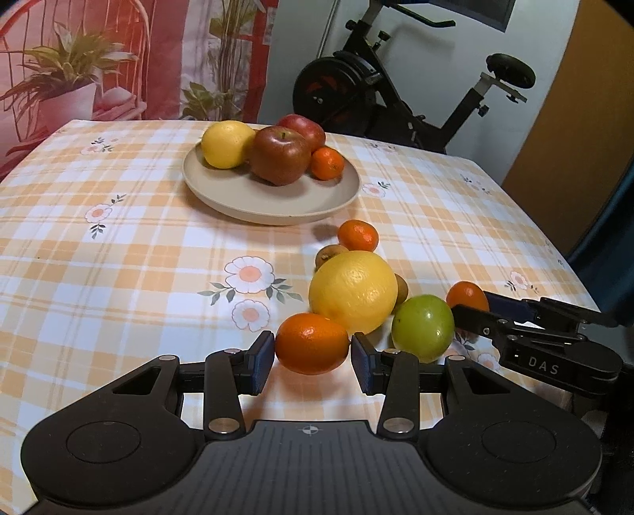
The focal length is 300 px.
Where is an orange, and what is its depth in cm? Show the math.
Pixel: (312, 343)
Endpoints: (306, 375), (318, 314)
Span in pixels = sqrt((318 - 306)^2 + (375 - 314)^2) = 62 px
Real span: about 3.2 cm
Depth = focal length * real span / span in pixels = 300 * 3.2 / 62 = 15.5 cm
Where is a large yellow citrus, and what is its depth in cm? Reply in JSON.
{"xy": [353, 292], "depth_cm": 17.8}
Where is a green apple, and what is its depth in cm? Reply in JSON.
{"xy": [422, 327], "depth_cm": 17.8}
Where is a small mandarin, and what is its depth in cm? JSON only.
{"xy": [327, 163], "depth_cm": 32.3}
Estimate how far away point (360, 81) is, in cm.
109.6
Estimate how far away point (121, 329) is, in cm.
17.3
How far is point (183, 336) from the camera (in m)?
0.18
